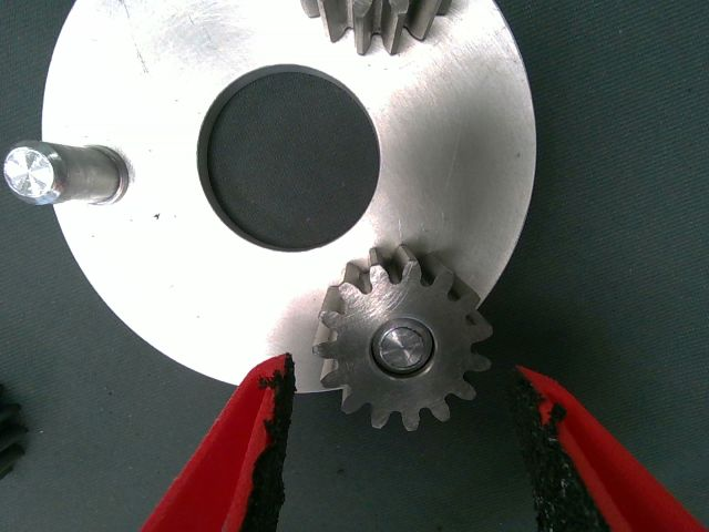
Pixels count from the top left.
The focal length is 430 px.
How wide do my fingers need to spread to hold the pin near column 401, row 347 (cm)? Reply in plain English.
The real width of the pin near column 401, row 347 is roughly 1.4 cm.

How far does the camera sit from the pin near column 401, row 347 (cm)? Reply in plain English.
From the viewpoint of this photo, the pin near column 401, row 347 is 9.7 cm away.

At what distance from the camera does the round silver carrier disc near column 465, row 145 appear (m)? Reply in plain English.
The round silver carrier disc near column 465, row 145 has a depth from the camera of 0.116 m.

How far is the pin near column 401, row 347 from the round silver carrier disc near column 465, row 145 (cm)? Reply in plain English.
The direct distance between the pin near column 401, row 347 and the round silver carrier disc near column 465, row 145 works out to 5.8 cm.

